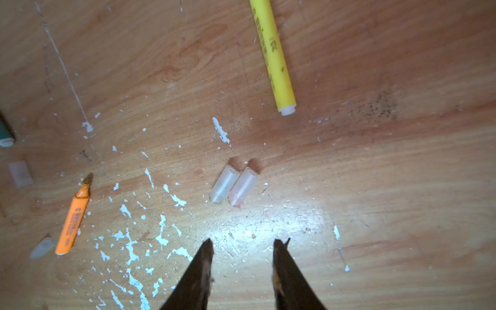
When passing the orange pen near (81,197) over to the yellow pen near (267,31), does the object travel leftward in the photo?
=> no
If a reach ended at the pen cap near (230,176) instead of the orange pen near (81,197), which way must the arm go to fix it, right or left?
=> left
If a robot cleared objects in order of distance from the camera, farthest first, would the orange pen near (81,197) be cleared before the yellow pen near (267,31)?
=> yes
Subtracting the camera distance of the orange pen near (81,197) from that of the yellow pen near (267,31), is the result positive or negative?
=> negative
